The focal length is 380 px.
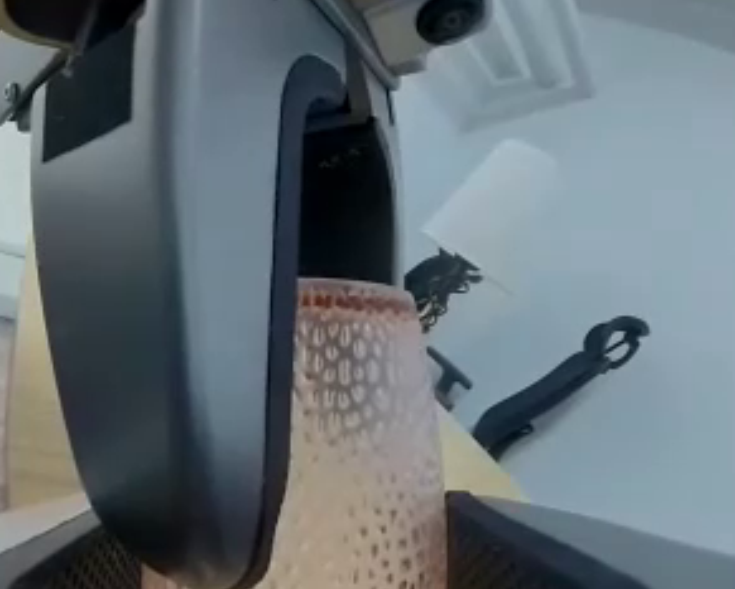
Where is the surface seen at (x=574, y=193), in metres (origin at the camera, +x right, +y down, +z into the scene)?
(0.848, -0.406, 1.492)

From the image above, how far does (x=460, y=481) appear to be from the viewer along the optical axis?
434mm

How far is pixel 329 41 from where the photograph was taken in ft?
0.269

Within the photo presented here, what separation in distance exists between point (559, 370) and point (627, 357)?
21.0 cm

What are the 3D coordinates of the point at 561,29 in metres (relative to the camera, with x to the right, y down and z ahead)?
(0.772, -0.992, 1.260)

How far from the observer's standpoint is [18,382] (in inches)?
6.91

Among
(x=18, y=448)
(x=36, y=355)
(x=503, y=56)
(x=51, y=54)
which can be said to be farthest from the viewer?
(x=503, y=56)

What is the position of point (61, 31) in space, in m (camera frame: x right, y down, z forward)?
(-0.065, -0.060, 0.058)

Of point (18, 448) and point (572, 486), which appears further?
point (572, 486)

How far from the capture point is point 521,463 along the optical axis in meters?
1.341

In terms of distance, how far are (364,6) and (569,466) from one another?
1.526 m

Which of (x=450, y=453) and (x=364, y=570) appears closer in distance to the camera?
(x=364, y=570)

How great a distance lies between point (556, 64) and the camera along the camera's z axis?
150.2cm

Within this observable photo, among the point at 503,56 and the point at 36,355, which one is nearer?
the point at 36,355

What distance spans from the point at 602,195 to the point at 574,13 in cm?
68.2

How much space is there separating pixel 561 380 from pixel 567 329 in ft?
1.350

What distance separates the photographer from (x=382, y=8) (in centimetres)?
9.6

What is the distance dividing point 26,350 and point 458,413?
1519mm

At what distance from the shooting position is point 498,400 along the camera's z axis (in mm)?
1453

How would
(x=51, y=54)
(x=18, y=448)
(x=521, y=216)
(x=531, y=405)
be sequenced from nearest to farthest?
(x=51, y=54) < (x=18, y=448) < (x=521, y=216) < (x=531, y=405)

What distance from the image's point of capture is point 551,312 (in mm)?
1432

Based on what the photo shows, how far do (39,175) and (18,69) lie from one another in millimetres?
65

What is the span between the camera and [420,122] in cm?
169.4
